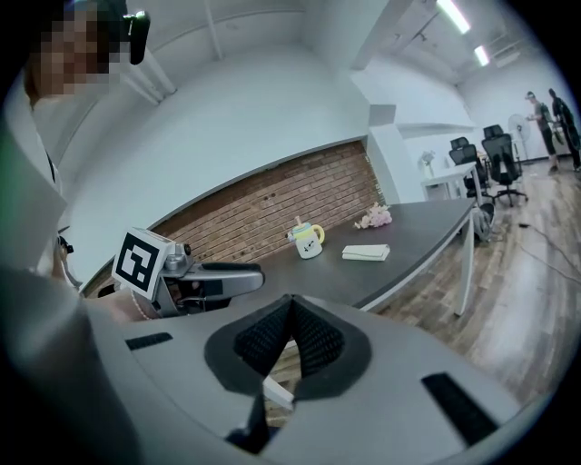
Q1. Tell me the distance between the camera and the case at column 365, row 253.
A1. Looks like 16.4 in.

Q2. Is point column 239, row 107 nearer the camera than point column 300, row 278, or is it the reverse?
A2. Point column 300, row 278, it seems.

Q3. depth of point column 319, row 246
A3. Close to 26.4 in.

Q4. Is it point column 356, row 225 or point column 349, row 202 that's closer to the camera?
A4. Point column 356, row 225 is the nearer one.

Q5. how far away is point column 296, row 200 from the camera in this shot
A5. Depth: 46.5 in.

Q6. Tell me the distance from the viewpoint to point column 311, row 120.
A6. 40.0 in, roughly.

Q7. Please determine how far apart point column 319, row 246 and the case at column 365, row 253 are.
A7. Roughly 10.9 in.

